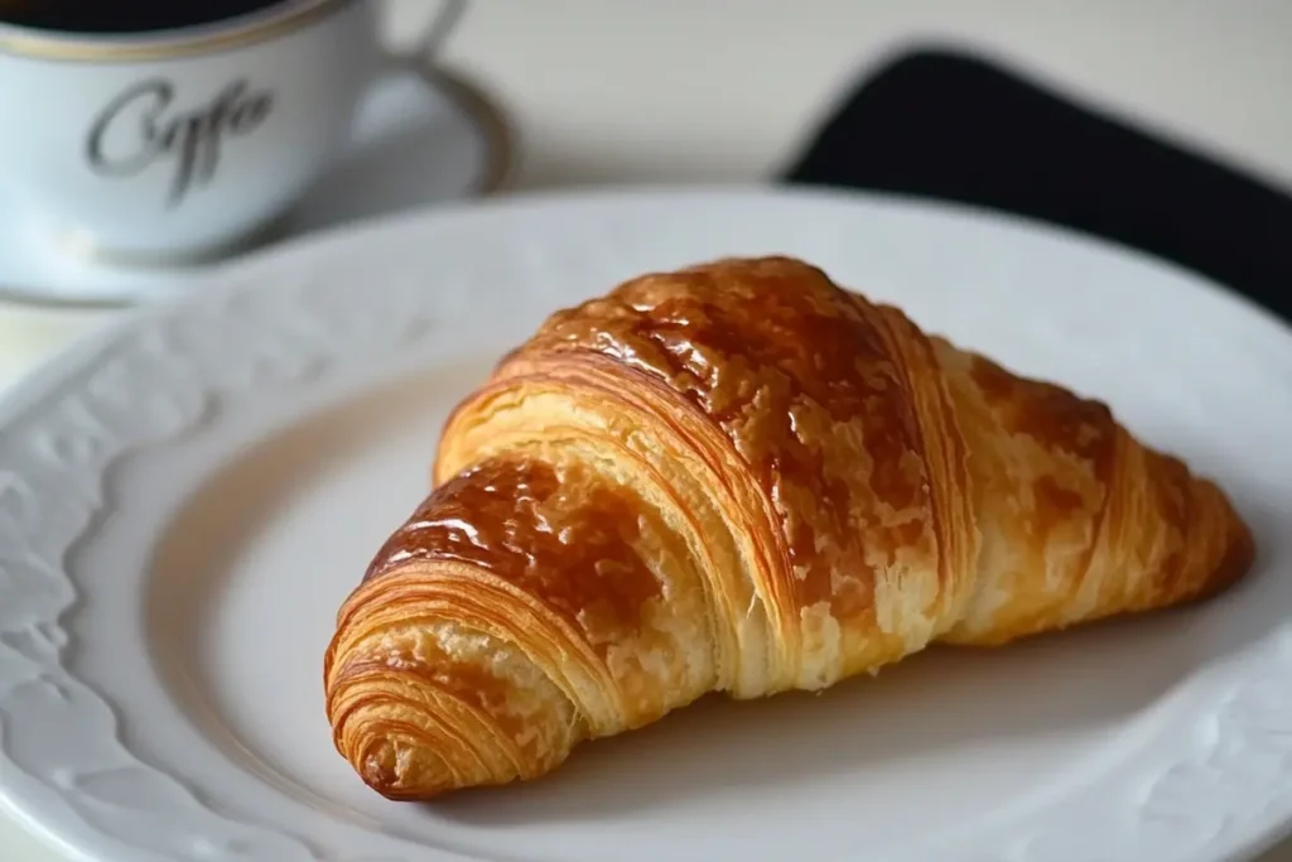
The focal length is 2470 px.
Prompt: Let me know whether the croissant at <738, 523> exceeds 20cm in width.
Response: no

